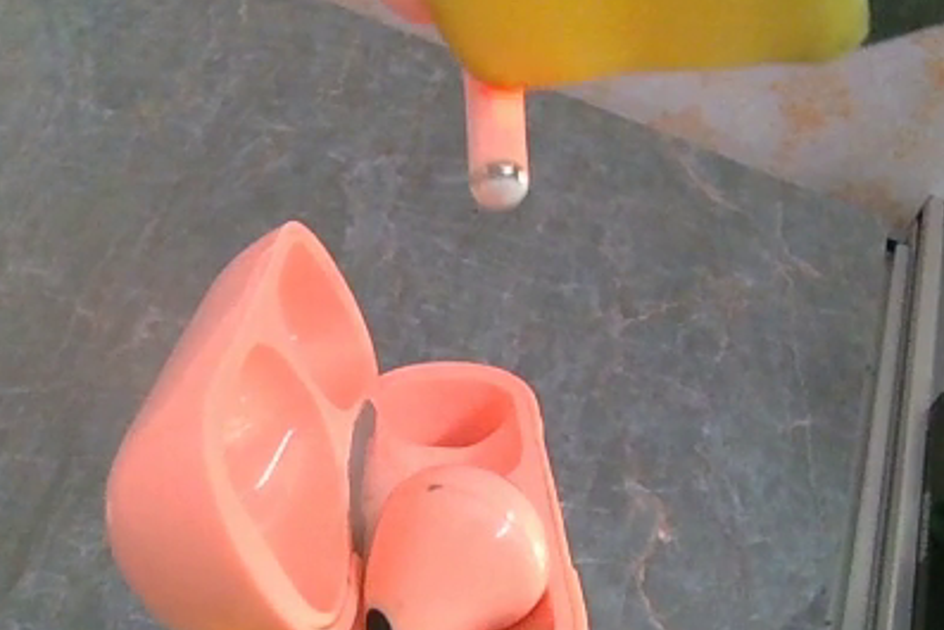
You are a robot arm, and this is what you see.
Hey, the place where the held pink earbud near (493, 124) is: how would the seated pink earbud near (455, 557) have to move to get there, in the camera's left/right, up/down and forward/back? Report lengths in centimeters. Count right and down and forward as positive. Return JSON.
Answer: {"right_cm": 0.4, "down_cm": -3.8, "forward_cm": 1.6}
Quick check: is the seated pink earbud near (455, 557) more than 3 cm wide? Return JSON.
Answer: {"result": false}
